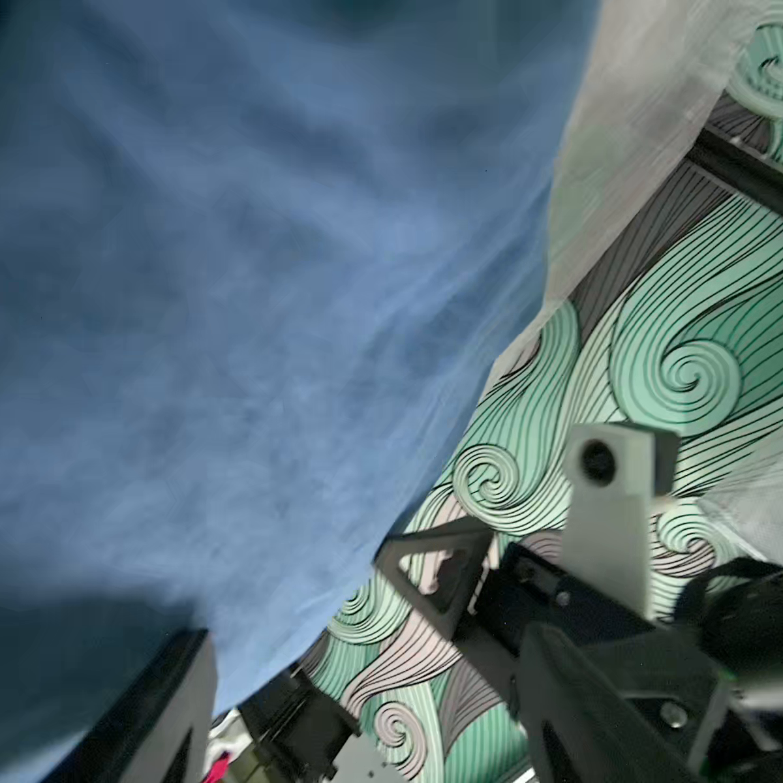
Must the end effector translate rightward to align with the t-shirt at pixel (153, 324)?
nope
